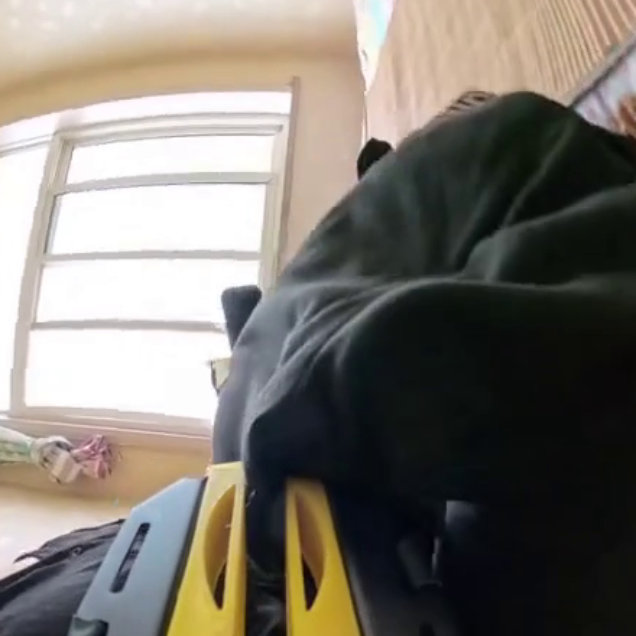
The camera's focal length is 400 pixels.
Camera-to-point [42, 412] range?
A. 10.1 feet B. 4.2 feet C. 6.5 feet
=> C
Camera distance of point [28, 427]?
A. 6.0 feet B. 3.2 feet
=> A
Estimate how far from the lens point [216, 146] is.
A. 14.6 feet B. 8.0 feet
=> B
Point [109, 311] is how far from the camera?
A. 11.0 feet B. 7.1 feet
=> B
distance from point [109, 311] to point [42, 412]?
A. 1.2 feet B. 2.4 feet C. 4.8 feet D. 9.6 feet
=> B
i need the depth for point [84, 294]
A. 12.9 feet B. 4.0 feet C. 7.2 feet D. 2.3 feet
=> C
